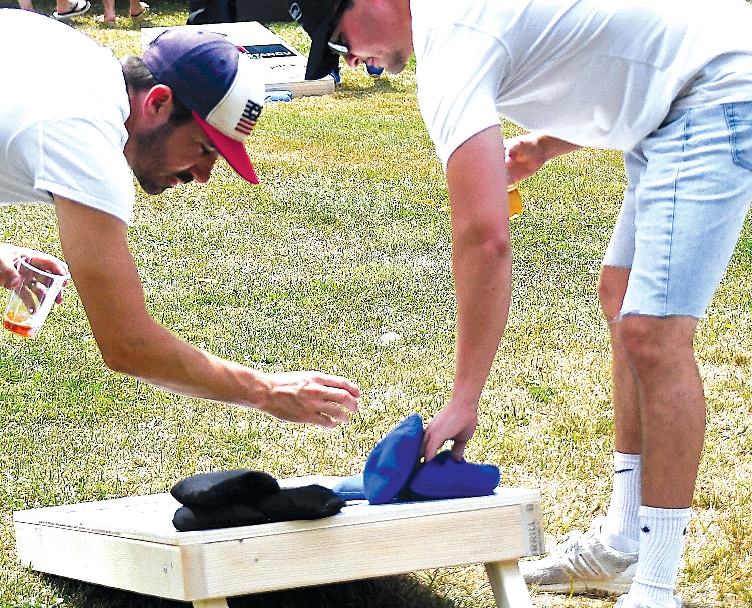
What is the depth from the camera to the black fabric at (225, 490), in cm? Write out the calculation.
Edge pixels: (170, 492), (277, 483)
True size across the line of sight: about 26.3 cm
Size in the image = sqrt((277 - 170)^2 + (492 - 483)^2) = 107 px
Focal length: about 1850 px
Distance = focal length * true size / size in the image = 1850 * 26.3 / 107 = 454.7 cm
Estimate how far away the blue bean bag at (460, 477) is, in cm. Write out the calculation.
Edge pixels: (409, 481), (499, 481)
True size across the line of sight: about 23.4 cm
Size in the image = 499 - 409 = 90 px
Distance = focal length * true size / size in the image = 1850 * 23.4 / 90 = 481.0 cm
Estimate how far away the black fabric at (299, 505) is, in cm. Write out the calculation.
Edge pixels: (257, 509), (341, 498)
True size across the line of sight: about 20.5 cm
Size in the image = sqrt((341 - 257)^2 + (509 - 498)^2) = 85 px
Distance = focal length * true size / size in the image = 1850 * 20.5 / 85 = 446.2 cm
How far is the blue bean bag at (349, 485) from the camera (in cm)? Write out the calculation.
Edge pixels: (332, 487), (364, 488)
True size across the line of sight: about 9.1 cm
Size in the image = sqrt((364 - 332)^2 + (488 - 487)^2) = 32 px
Distance = focal length * true size / size in the image = 1850 * 9.1 / 32 = 526.1 cm
